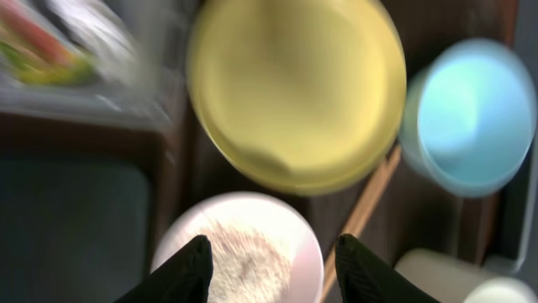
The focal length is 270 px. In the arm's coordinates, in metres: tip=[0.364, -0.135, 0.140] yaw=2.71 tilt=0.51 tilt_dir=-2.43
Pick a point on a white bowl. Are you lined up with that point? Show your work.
White bowl: pixel (262, 211)
Spot straight below the gripper: (233, 194)
Gap right in the picture ≈ 0.022 m
Gap up in the picture ≈ -0.014 m
Picture right, in the arm's axes = (cos(yaw), sin(yaw)) = (cos(2.71), sin(2.71)) = (-0.908, 0.418)
Picture up, in the arm's axes = (-sin(yaw), cos(yaw)) = (-0.418, -0.908)
Move = gap right · picture right + gap up · picture up = 0.022 · (-0.908, 0.418) + (-0.014) · (-0.418, -0.908) = (-0.014, 0.022) m
Target = tip + move = (0.364, -0.135) + (-0.014, 0.022) = (0.350, -0.113) m
Length of the move = √((-0.014)² + 0.022²) = 0.026 m
Lined up (within 0.02 m)? 0.026 ≥ 0.02, so no
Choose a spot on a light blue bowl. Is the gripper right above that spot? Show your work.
Light blue bowl: pixel (466, 135)
Spot straight below the gripper: (233, 194)
Gap right in the picture ≈ 0.229 m
Gap up in the picture ≈ 0.052 m
Picture right, in the arm's axes = (cos(yaw), sin(yaw)) = (cos(2.71), sin(2.71)) = (-0.908, 0.418)
Picture up, in the arm's axes = (-sin(yaw), cos(yaw)) = (-0.418, -0.908)
Move = gap right · picture right + gap up · picture up = 0.229 · (-0.908, 0.418) + 0.052 · (-0.418, -0.908) = (-0.230, 0.049) m
Target = tip + move = (0.364, -0.135) + (-0.230, 0.049) = (0.134, -0.086) m
Length of the move = √((-0.230)² + 0.049²) = 0.235 m
Lined up (within 0.02 m)? 0.235 ≥ 0.02, so no
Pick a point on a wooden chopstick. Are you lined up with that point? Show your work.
Wooden chopstick: pixel (368, 199)
Spot straight below the gripper: (233, 194)
Gap right in the picture ≈ 0.127 m
Gap up in the picture ≈ -0.010 m
Picture right, in the arm's axes = (cos(yaw), sin(yaw)) = (cos(2.71), sin(2.71)) = (-0.908, 0.418)
Picture up, in the arm's axes = (-sin(yaw), cos(yaw)) = (-0.418, -0.908)
Move = gap right · picture right + gap up · picture up = 0.127 · (-0.908, 0.418) + (-0.010) · (-0.418, -0.908) = (-0.111, 0.062) m
Target = tip + move = (0.364, -0.135) + (-0.111, 0.062) = (0.253, -0.073) m
Length of the move = √((-0.111)² + 0.062²) = 0.127 m
Lined up (within 0.02 m)? 0.127 ≥ 0.02, so no
